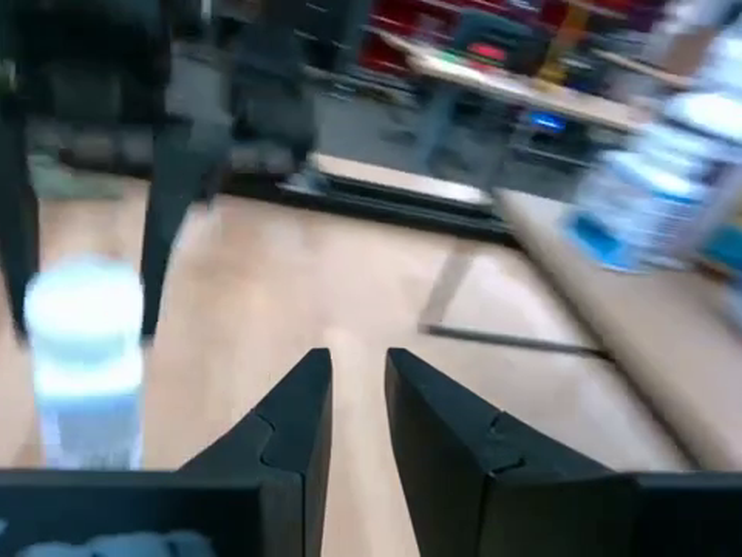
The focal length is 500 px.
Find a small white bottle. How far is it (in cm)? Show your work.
Location: (84, 299)
Edges: (33, 362), (142, 362)
Apparent span = 142 − 33 = 109 px
Physical span ≈ 3.7 cm
Depth = focal length × physical span ÷ apparent span = 500 × 3.7 ÷ 109 = 17.0 cm
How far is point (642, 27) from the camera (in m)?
3.275
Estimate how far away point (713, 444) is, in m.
0.210
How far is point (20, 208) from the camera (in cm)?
17.4
